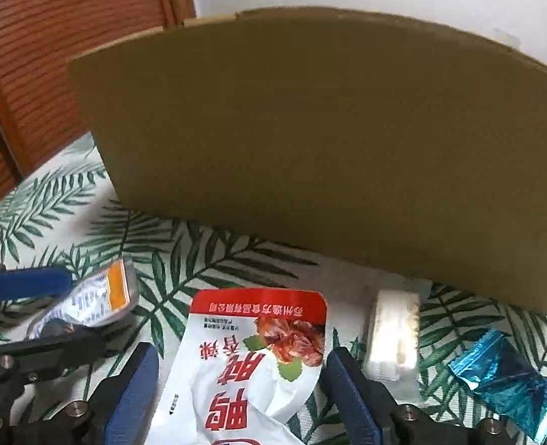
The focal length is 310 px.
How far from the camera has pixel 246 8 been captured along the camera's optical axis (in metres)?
1.685

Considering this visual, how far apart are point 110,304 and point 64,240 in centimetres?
11.5

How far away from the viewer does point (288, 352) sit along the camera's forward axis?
115 millimetres

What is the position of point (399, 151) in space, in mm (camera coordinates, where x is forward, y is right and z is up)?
(115, 51, 29)

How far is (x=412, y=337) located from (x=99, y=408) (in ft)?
0.396

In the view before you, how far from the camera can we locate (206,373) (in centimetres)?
11.6

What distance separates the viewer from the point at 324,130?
0.122 meters

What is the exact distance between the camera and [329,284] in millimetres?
158

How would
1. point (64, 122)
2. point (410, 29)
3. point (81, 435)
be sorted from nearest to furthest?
point (81, 435), point (410, 29), point (64, 122)

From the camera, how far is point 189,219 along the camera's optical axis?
0.199 metres

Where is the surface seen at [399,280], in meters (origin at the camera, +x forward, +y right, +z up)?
(0.154, 0.068, -0.029)

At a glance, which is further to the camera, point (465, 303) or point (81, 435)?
point (465, 303)

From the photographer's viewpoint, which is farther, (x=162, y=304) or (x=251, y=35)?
(x=162, y=304)

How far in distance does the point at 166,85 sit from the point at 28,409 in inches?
7.10

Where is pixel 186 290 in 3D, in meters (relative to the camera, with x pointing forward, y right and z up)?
(0.159, -0.046, -0.036)

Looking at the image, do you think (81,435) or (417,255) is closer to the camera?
(81,435)

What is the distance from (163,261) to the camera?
0.576 feet

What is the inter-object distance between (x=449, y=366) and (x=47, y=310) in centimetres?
19.9

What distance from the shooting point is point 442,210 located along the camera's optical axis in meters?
0.124

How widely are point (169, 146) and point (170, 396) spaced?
0.415ft

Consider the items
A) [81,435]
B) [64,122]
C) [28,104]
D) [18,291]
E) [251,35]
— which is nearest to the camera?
[81,435]

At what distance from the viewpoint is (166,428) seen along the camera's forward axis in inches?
3.75

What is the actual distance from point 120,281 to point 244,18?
13.0 cm
